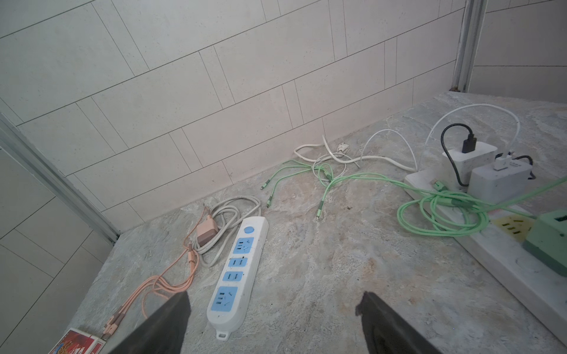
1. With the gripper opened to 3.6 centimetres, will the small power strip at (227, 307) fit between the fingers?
no
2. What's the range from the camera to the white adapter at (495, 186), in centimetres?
It's about 25.2 centimetres away.
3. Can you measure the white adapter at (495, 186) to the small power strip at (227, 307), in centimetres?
Best guess: 38.0 centimetres.
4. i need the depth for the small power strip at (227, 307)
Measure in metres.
Depth: 0.274 metres.
